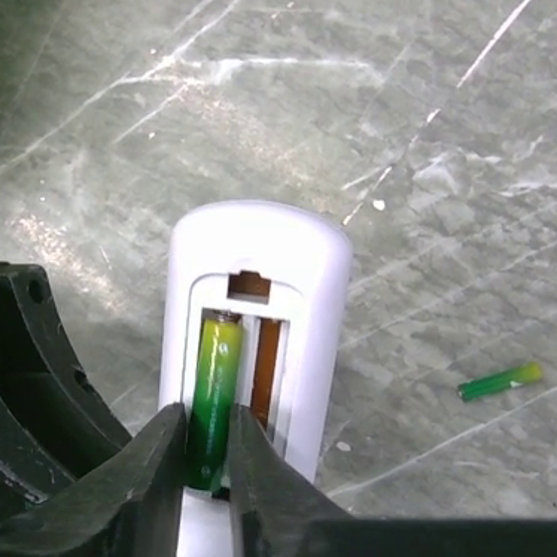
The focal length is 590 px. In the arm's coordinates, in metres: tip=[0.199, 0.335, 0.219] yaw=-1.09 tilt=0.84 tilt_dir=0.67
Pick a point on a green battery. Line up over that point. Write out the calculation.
Green battery: at (221, 343)
Going straight down, the gripper lands at: (205, 416)
Gap right in the picture ≈ 0.004 m
Gap up in the picture ≈ 0.019 m
Picture right, in the arm's axes = (cos(yaw), sin(yaw)) = (cos(-1.09), sin(-1.09)) = (0.462, -0.887)
Picture up, in the arm's axes = (-sin(yaw), cos(yaw)) = (0.887, 0.462)
Move = gap right × picture right + gap up × picture up = 0.004 × (0.462, -0.887) + 0.019 × (0.887, 0.462) = (0.019, 0.005) m
New position = tip + move = (0.199, 0.335) + (0.019, 0.005) = (0.218, 0.340) m
Length of the move = √(0.019² + 0.005²) = 0.01965 m
Lined up before the move (within 0.02 m)? 0.01965 < 0.02, so yes
